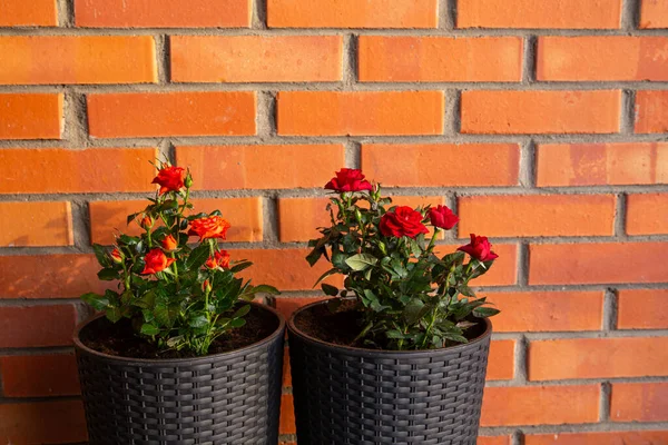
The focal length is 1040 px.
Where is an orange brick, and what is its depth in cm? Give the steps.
Position in the image: (257, 58)
Edges: (173, 58), (342, 58)
Size in the image = 342 - 173 = 169 px
Actual size ≈ 23.3 cm
Distance from the camera = focal length · actual size / size in the image = 1040 · 23.3 / 169 = 143.4 cm
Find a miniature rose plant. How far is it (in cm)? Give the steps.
Position in the image: (175, 273)
Edges: (157, 166), (195, 353)
Size in the image = √((195 - 157)² + (353 - 166)²) = 191 px
Actual size ≈ 23.8 cm
Distance from the camera = focal length · actual size / size in the image = 1040 · 23.8 / 191 = 129.6 cm
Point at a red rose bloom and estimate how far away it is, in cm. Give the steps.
Position in the image: (403, 223)
Edges: (381, 223), (425, 226)
Size in the image = √((425 - 381)² + (226 - 223)²) = 44 px
Actual size ≈ 5.4 cm
Distance from the camera = focal length · actual size / size in the image = 1040 · 5.4 / 44 = 127.6 cm
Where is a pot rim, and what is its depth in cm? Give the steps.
Position in the image: (186, 359)
Edges: (79, 350), (284, 333)
Size in the image = √((284 - 79)² + (350 - 333)²) = 206 px
Actual size ≈ 26.1 cm
Distance from the camera = focal length · actual size / size in the image = 1040 · 26.1 / 206 = 131.8 cm
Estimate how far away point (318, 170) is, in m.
1.470
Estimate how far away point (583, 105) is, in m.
1.477
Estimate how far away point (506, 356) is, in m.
1.530
